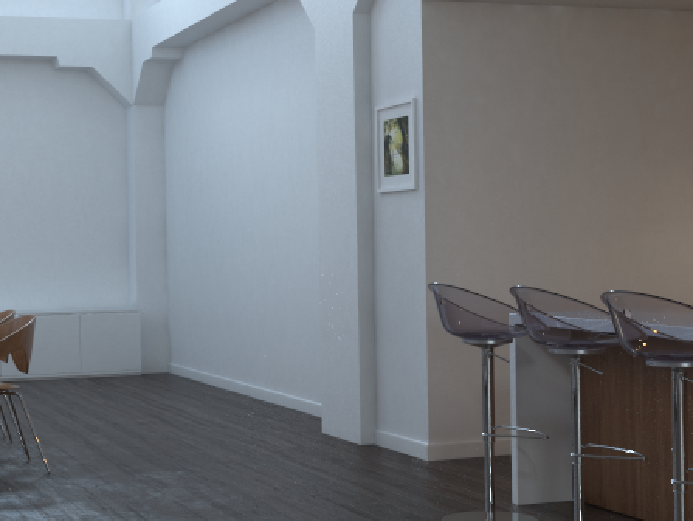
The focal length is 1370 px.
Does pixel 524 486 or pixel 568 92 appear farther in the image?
pixel 568 92

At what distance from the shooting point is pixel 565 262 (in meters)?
7.88

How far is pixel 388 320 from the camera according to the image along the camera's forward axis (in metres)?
8.00

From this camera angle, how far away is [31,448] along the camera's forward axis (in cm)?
808

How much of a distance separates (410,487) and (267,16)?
475 centimetres

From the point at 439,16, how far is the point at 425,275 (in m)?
1.41

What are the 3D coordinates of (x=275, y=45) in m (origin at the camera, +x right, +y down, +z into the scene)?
(-0.53, -1.59, 10.19)

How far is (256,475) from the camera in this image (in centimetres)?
709

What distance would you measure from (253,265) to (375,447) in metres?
3.02

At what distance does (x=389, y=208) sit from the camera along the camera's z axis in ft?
26.1

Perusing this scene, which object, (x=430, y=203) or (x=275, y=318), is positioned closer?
(x=430, y=203)

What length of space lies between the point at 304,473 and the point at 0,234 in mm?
6476

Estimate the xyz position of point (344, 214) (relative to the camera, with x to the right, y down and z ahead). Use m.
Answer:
(-0.01, -0.27, 8.29)

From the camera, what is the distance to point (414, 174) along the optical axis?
761 centimetres

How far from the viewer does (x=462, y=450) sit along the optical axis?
7618 millimetres

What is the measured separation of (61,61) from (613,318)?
8927 mm

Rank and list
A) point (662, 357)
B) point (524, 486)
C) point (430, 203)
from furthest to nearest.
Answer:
point (430, 203) → point (524, 486) → point (662, 357)

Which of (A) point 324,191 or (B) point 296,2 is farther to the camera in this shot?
(B) point 296,2

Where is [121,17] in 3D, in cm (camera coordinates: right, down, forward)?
(-217, -234, 1316)

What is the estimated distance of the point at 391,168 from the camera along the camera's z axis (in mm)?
7889

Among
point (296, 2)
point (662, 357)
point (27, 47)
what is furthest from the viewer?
point (27, 47)

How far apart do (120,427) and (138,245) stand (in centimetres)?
410

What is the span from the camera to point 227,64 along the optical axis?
1123cm
